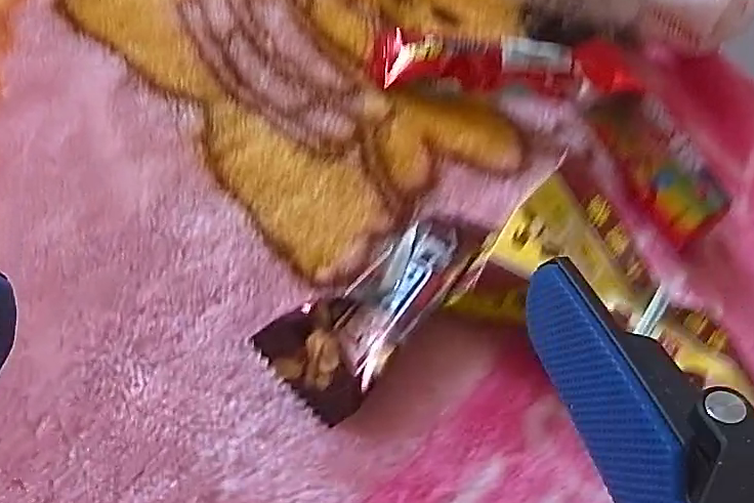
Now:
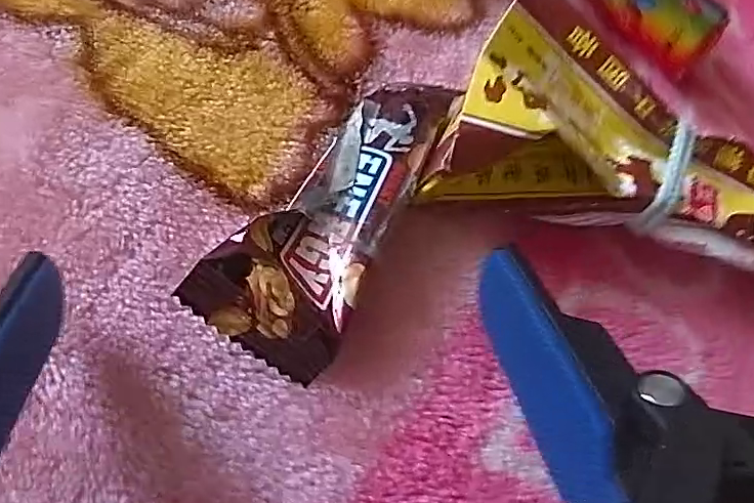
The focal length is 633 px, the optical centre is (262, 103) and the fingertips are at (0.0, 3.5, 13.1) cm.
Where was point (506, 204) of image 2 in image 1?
[509, 326]
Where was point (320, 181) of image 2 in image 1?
[374, 278]
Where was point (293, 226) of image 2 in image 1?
[346, 307]
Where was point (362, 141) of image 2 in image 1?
[411, 253]
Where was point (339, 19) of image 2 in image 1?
[413, 149]
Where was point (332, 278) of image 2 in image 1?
[368, 352]
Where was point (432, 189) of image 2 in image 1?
[457, 302]
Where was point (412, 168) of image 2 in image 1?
[445, 283]
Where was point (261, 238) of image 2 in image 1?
[323, 311]
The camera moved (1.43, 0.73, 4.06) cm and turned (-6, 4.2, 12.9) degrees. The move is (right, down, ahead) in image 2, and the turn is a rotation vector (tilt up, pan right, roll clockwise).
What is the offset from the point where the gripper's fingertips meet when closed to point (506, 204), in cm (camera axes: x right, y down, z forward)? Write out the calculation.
In image 1: (509, 326)
Lens distortion: too large to triangulate
Estimated depth: about 13.5 cm
Right of the camera: about 5.5 cm
Down from the camera: about 2.3 cm
Offset = (right, down, depth) - fingertips = (5.5, 2.3, 13.5) - (0.0, 3.5, 13.1) = (5.5, -1.2, 0.4) cm
Would the fingertips close on that exact spot? no
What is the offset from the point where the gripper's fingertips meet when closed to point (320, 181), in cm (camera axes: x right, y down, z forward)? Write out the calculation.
In image 1: (374, 278)
Lens distortion: too large to triangulate
Estimated depth: about 13.7 cm
Right of the camera = (x - centre x) * depth / focal length = (320 - 262) * 13.7 / 633 = 1.3 cm
Down from the camera = (y - centre y) * depth / focal length = (181 - 103) * 13.7 / 633 = 1.7 cm
Offset = (right, down, depth) - fingertips = (1.3, 1.7, 13.7) - (0.0, 3.5, 13.1) = (1.3, -1.8, 0.6) cm
Would the fingertips close on that exact spot? maybe
